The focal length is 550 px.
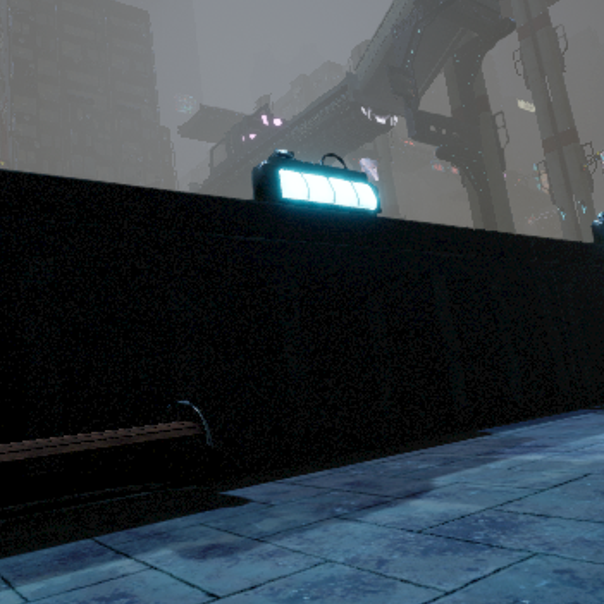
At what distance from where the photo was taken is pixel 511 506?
2336mm

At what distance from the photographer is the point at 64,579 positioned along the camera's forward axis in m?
1.73

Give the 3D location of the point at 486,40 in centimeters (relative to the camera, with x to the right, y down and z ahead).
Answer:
(1002, -1484, 3288)

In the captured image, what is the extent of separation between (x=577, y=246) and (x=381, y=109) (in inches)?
1154

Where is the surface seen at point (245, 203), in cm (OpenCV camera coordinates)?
(-47, -76, 422)

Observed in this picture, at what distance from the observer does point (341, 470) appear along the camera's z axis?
358cm

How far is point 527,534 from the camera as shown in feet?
6.39

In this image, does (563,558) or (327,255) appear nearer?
(563,558)

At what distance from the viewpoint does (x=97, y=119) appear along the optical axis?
199ft

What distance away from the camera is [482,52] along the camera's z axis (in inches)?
1310

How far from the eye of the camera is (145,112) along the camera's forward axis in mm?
65264

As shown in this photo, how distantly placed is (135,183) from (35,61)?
16.7 m

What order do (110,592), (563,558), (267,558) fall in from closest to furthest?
(110,592)
(563,558)
(267,558)

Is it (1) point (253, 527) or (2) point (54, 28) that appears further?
(2) point (54, 28)

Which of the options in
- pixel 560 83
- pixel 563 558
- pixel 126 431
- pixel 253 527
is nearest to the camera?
pixel 563 558

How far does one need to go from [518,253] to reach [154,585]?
19.5ft

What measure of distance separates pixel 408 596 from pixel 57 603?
38.5 inches

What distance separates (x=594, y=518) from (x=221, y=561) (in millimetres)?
1288

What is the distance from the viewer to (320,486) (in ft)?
10.1

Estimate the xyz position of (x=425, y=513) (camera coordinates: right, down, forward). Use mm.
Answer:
(467, 838, 2313)

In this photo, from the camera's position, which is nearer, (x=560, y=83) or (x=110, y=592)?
(x=110, y=592)

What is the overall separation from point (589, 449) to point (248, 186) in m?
43.2

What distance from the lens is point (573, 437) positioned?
424 cm
